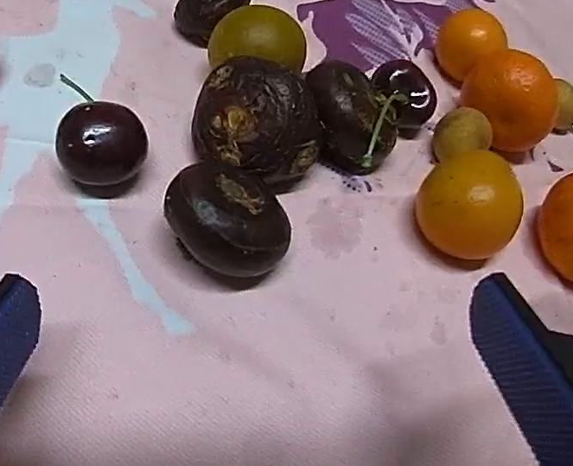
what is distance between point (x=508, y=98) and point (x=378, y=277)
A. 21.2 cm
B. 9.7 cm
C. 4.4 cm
B. 9.7 cm
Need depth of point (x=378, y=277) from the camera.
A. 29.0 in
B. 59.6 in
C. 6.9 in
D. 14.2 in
C. 6.9 in
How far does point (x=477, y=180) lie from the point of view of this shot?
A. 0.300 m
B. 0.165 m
B. 0.165 m
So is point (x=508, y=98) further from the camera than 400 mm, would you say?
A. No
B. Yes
A. No
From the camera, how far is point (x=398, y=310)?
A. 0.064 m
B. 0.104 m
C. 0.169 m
C. 0.169 m
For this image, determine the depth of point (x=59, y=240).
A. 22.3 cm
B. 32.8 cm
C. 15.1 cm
C. 15.1 cm
